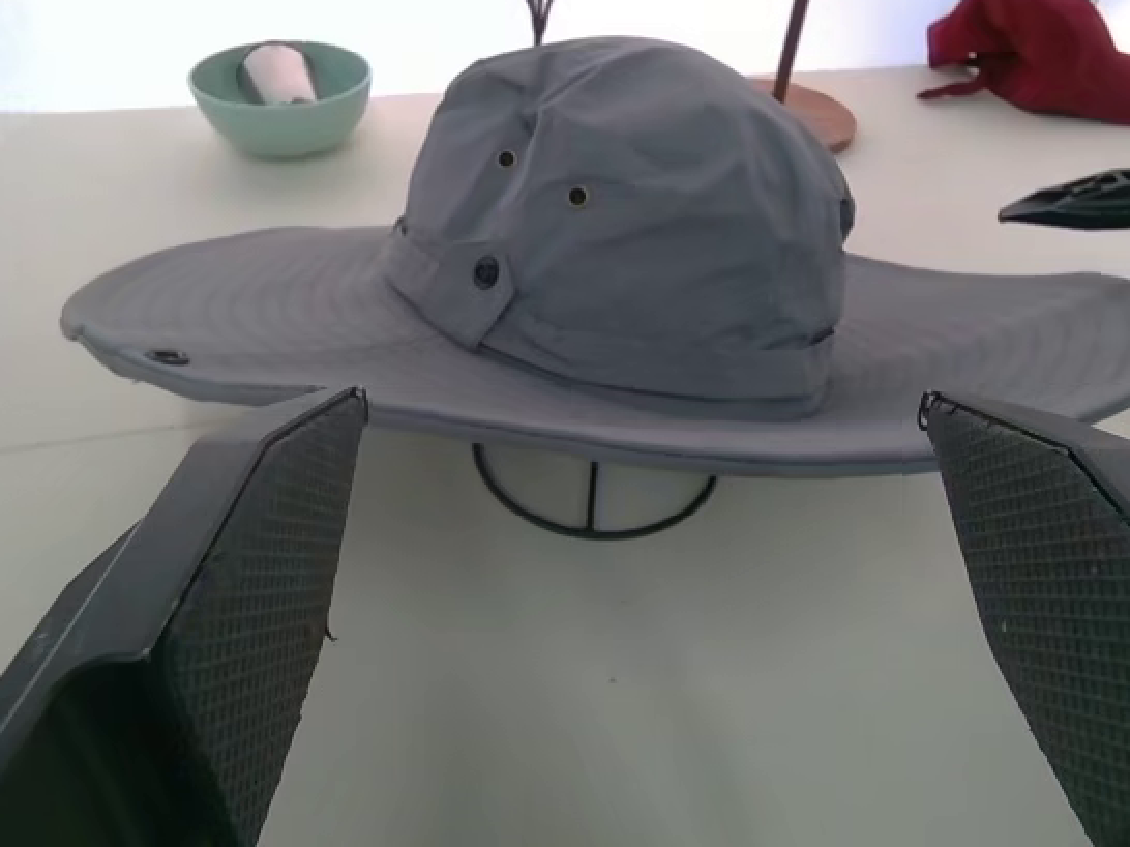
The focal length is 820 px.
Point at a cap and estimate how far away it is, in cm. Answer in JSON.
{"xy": [623, 224], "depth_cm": 23.2}
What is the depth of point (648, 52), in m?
0.243
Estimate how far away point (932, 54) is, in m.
0.793
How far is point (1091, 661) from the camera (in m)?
0.071
